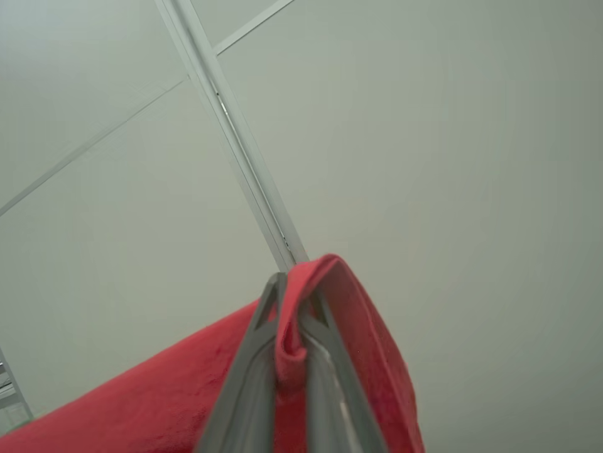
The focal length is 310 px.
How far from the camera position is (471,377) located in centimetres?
59.2

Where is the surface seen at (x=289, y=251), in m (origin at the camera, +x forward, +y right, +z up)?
(0.672, -0.028, -0.056)

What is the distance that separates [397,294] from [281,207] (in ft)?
0.978

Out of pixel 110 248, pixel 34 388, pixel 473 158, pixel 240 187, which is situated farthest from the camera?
pixel 34 388

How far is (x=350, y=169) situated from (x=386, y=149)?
77mm

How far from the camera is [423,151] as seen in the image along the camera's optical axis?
0.606 metres

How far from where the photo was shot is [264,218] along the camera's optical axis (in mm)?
664

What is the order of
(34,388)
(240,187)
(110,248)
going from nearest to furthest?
(240,187) < (110,248) < (34,388)

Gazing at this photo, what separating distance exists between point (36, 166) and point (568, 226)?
115.7cm

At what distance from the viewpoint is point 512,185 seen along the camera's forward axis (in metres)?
0.572

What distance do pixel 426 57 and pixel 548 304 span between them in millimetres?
498

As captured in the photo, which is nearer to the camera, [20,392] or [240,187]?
[240,187]

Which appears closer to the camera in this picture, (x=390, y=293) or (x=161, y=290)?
(x=390, y=293)

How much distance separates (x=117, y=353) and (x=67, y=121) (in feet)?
1.932

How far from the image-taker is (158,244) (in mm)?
710

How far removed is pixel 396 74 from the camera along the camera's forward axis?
1.991ft

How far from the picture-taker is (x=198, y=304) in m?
0.703

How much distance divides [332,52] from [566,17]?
395 millimetres

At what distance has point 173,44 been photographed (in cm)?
65.1

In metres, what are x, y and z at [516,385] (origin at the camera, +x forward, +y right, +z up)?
(0.573, 0.407, -0.300)

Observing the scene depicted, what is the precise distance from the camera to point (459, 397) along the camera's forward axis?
0.598 meters

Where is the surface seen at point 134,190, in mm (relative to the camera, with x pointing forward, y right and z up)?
(708, -387, 83)

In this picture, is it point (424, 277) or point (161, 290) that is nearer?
point (424, 277)
